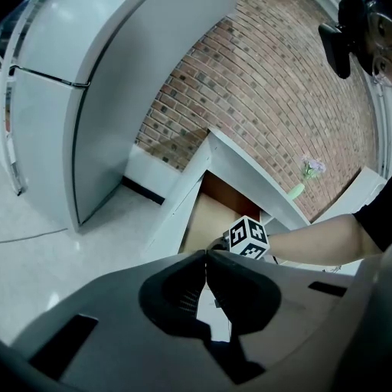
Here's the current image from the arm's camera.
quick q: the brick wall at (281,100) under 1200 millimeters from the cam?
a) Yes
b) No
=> a)
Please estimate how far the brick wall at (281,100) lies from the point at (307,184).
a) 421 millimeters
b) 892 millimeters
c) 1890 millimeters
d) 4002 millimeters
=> b)
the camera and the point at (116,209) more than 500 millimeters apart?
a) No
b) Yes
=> b)
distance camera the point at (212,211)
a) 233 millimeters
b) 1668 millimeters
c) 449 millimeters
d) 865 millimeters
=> c)
